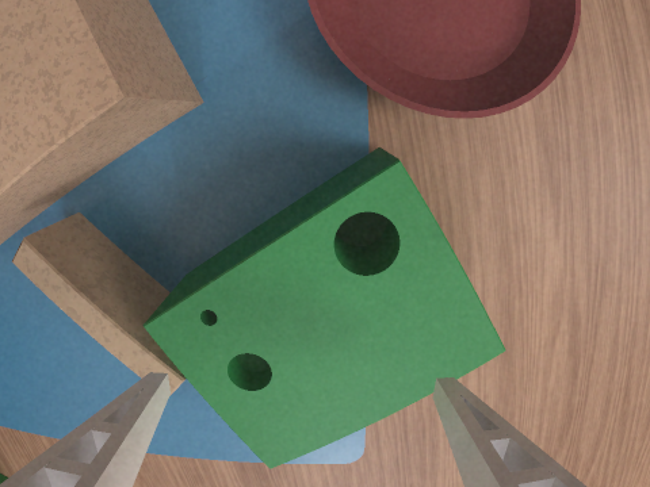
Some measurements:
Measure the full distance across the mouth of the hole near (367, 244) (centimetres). 1.8
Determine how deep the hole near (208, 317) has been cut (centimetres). 0.7
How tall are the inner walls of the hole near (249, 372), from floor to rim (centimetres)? 1.1
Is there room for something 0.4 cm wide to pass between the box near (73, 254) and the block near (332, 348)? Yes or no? Yes.
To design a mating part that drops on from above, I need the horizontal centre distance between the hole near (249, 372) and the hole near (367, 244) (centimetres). 5.4
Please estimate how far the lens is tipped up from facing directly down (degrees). 16
